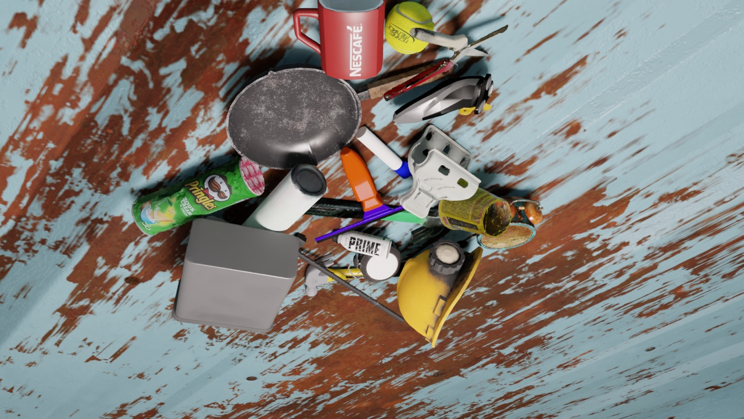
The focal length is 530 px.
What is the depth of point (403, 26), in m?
0.674
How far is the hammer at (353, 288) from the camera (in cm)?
114.2
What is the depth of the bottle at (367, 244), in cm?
106.5
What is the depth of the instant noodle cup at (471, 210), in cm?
96.4
